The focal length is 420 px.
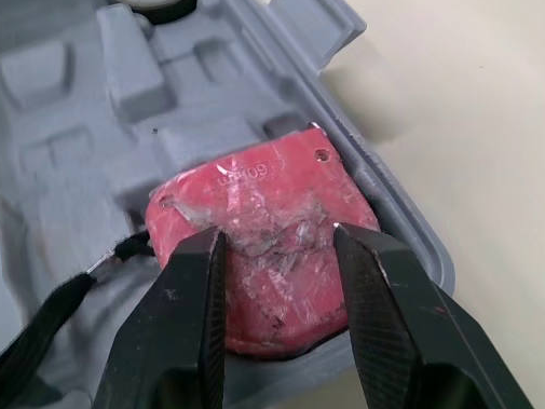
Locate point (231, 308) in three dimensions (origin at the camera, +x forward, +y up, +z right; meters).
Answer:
(0.099, -0.024, -0.010)

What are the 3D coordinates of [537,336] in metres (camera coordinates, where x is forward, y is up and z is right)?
(0.112, -0.034, 0.067)

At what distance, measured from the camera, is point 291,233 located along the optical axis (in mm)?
108

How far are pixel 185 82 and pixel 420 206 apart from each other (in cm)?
9.2

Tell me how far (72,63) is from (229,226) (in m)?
0.104

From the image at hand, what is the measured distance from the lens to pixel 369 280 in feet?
0.261

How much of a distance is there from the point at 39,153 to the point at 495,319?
146 mm

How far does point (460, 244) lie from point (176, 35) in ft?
0.425

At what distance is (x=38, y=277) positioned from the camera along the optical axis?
0.112 meters

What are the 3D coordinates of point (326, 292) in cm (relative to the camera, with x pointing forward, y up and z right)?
(10.1, -2.1, 1.2)

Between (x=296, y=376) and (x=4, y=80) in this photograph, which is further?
(x=4, y=80)

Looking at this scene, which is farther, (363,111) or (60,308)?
(363,111)

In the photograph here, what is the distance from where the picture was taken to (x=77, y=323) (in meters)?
0.107

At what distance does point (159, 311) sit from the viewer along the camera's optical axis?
2.60 inches

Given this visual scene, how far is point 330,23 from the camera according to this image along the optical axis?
0.136 metres

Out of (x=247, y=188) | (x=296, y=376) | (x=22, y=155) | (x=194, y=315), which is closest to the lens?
(x=194, y=315)

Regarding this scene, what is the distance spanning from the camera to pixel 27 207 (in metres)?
0.124

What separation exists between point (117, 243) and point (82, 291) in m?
0.017

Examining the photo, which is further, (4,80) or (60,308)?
(4,80)

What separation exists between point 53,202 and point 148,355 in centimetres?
8.6

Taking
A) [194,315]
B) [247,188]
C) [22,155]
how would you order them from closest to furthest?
[194,315] < [247,188] < [22,155]

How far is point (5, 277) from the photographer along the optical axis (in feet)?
0.352

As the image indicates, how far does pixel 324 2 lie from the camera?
0.455ft
